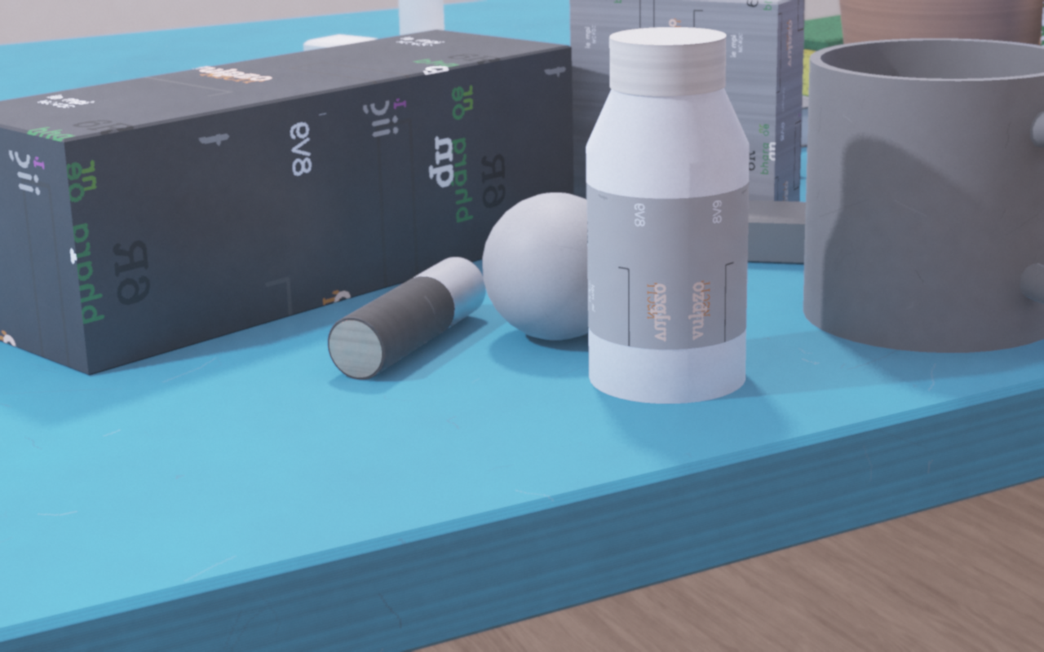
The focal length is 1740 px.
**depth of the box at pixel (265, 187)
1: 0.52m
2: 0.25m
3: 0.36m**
1

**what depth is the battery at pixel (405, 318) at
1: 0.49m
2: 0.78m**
1

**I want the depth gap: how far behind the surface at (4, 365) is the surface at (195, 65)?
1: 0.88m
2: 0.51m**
2

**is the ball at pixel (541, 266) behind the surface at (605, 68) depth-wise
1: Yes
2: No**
2

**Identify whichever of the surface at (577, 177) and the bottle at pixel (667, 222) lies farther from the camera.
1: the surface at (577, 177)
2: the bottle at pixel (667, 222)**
1

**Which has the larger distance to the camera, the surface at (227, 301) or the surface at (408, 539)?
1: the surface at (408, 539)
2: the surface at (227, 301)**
2

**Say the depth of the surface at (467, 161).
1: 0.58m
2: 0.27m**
1

